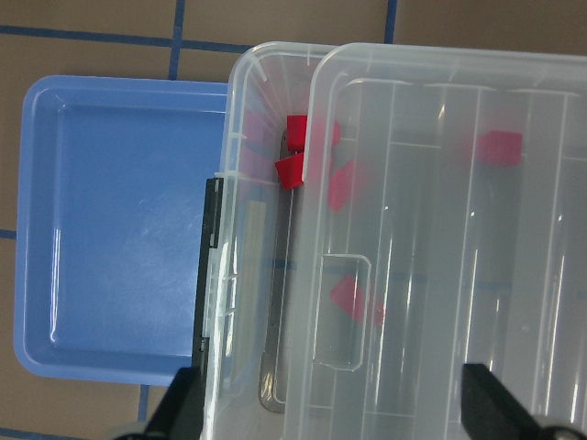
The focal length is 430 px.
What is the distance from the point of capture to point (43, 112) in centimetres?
47.5

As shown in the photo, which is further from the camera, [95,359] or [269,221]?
[95,359]

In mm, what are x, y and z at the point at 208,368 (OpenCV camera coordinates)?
(-66, 110, 320)

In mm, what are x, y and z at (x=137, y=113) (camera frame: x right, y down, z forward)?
(-182, -125, 488)

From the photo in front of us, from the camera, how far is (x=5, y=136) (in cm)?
49.6

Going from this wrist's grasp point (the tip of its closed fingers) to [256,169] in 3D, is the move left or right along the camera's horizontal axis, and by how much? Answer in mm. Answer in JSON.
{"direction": "left", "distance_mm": 47}

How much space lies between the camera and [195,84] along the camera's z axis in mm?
462

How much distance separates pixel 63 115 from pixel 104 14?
0.13m

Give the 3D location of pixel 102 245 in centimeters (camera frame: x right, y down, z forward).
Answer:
(-22.5, 2.7, 49.4)

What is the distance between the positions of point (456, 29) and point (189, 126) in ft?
1.05

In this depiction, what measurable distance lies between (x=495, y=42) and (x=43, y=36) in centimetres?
51.6

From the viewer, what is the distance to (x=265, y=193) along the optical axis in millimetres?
413

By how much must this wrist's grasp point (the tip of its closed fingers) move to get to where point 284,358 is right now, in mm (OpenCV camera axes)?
(-25, 100, 326)

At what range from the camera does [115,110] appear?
48.8 cm

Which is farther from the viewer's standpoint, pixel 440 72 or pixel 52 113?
pixel 52 113

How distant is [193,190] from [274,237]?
110 millimetres

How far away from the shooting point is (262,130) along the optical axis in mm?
380

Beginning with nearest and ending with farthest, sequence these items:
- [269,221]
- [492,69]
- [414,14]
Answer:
[492,69] → [269,221] → [414,14]

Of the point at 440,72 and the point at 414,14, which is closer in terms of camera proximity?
the point at 440,72

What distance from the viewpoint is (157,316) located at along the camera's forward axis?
1.622 ft

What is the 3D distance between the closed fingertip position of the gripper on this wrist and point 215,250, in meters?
0.18

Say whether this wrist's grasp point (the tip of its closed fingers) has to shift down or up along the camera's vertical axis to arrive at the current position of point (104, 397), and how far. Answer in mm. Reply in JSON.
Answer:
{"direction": "down", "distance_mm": 149}

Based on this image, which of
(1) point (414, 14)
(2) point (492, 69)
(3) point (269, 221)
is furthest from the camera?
(1) point (414, 14)

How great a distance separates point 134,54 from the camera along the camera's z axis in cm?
48.8

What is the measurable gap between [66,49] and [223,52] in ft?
0.60

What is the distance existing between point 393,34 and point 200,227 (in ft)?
1.01

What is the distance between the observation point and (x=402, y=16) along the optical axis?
476 millimetres
